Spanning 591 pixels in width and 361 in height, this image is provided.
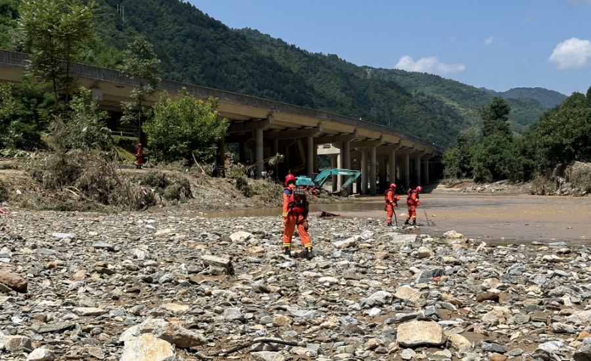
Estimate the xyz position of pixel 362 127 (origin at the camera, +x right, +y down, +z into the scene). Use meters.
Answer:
(7.40, -5.88, 61.78)

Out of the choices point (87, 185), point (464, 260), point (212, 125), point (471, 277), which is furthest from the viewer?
point (212, 125)

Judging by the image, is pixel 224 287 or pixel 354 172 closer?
pixel 224 287

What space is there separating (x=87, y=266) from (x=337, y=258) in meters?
4.49

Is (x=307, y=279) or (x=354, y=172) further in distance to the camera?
(x=354, y=172)

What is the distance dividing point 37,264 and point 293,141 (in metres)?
58.0

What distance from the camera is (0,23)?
49844mm

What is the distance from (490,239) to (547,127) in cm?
4796

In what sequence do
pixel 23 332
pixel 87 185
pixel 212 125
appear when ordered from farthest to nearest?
pixel 212 125
pixel 87 185
pixel 23 332

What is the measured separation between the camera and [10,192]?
66.2 feet

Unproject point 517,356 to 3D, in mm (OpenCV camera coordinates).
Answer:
(2073, 1643, 5258)

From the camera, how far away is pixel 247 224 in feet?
54.7

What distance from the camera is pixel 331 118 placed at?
2186 inches

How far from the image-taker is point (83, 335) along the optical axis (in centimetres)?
552

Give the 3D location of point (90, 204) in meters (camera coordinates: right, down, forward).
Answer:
(-7.50, 0.88, 20.55)

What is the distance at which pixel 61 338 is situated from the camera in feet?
17.6

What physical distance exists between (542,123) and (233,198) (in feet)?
140

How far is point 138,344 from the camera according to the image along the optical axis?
190 inches

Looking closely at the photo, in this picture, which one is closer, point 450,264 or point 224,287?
point 224,287

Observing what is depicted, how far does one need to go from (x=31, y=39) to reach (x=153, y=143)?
33.5 ft

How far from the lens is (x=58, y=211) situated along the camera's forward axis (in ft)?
64.0

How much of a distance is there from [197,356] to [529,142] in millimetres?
67002

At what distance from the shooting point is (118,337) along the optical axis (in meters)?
5.54
